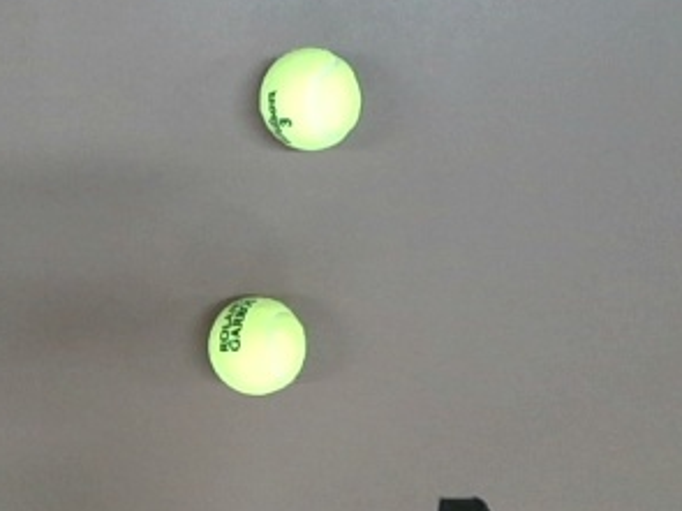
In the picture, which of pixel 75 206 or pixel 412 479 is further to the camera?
pixel 412 479

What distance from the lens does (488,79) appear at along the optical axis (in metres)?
0.64

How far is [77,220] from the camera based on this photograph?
62.5cm

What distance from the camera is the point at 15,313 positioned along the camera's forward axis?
2.085 ft

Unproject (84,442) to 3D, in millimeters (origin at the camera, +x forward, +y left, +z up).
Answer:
(667, 193, -141)

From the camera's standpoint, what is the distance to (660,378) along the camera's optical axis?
714 mm

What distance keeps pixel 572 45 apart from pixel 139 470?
444 mm

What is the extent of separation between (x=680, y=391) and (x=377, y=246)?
26.1 centimetres

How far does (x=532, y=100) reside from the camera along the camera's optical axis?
64.7cm

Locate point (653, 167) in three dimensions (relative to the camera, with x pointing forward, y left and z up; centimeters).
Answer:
(67.1, -22.3, 6.5)

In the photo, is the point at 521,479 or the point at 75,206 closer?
the point at 75,206

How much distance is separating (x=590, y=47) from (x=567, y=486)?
13.17 inches

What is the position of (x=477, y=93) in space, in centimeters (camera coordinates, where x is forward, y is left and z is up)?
(64.1, -9.5, 11.5)

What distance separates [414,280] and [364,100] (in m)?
0.14

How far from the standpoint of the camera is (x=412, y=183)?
2.136ft

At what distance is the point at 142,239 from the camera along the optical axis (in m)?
0.64

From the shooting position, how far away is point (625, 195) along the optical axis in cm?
67.4

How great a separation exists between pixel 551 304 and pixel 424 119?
16.9 cm

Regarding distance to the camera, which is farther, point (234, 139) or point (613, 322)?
point (613, 322)

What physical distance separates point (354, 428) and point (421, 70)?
27.1 centimetres

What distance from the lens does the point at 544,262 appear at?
679 millimetres
